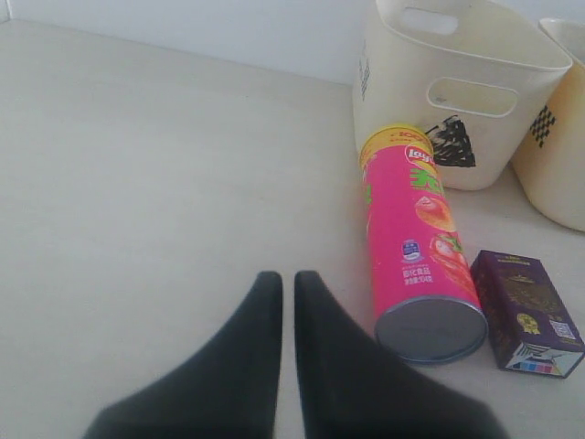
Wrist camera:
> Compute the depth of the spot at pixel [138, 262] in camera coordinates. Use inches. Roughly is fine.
approx. 13in
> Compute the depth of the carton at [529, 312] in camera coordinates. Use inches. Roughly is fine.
approx. 12in
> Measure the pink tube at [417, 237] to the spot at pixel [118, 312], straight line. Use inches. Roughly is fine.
approx. 8in
